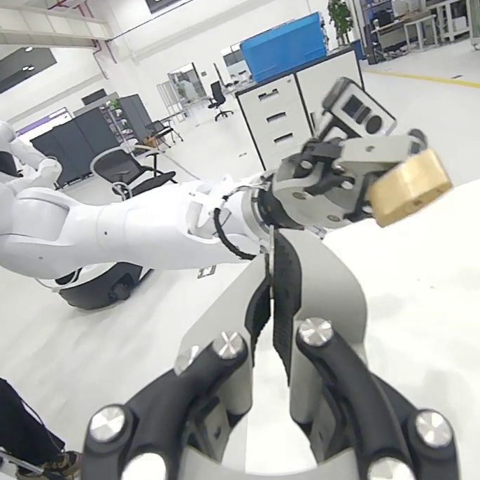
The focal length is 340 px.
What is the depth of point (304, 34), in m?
1.858
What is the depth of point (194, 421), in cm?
7.1
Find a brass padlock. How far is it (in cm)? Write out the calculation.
Pixel: (418, 181)
Edge pixels: (394, 168), (419, 209)
Span in pixels = √((419 - 394)² + (209 - 168)²) = 48 px
True span ≈ 2.8 cm
Distance from the camera = focal length × true span / span in pixels = 340 × 2.8 / 48 = 19.8 cm
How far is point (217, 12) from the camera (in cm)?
582.5
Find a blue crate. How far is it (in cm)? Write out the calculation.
Pixel: (285, 47)
Edge pixels: (246, 63), (322, 33)
Span in pixels = √((322 - 246)² + (63 - 33)²) = 82 px
True span ≈ 45.3 cm
Distance from the camera = focal length × true span / span in pixels = 340 × 45.3 / 82 = 187.8 cm
